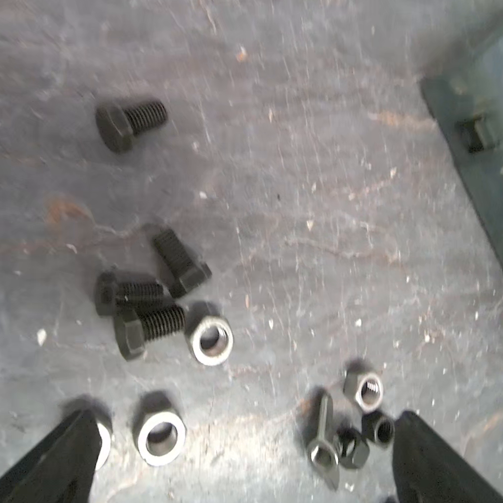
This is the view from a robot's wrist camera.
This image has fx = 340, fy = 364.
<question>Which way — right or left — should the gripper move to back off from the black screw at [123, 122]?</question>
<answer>Right</answer>
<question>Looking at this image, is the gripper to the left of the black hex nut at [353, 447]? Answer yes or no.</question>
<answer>Yes</answer>
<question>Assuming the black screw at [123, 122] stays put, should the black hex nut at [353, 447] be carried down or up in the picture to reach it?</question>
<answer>Up</answer>
